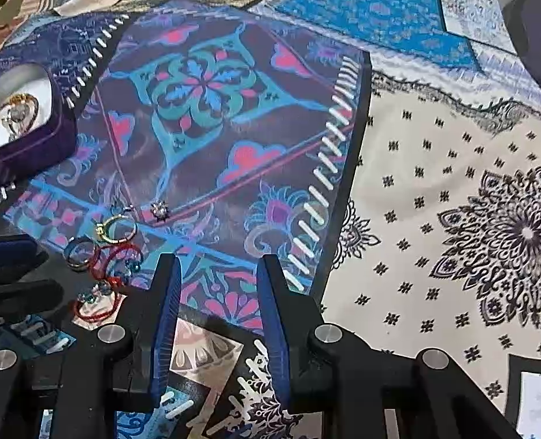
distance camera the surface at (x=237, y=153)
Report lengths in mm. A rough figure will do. 205
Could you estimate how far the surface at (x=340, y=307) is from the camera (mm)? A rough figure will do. 175
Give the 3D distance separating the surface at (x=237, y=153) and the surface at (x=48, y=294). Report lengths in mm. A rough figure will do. 130
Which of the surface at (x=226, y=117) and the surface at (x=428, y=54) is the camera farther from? surface at (x=428, y=54)
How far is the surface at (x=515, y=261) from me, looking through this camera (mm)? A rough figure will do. 141
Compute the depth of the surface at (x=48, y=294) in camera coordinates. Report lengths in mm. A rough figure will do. 149
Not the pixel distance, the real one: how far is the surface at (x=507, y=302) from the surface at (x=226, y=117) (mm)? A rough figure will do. 184
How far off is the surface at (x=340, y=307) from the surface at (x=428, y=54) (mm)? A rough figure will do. 315
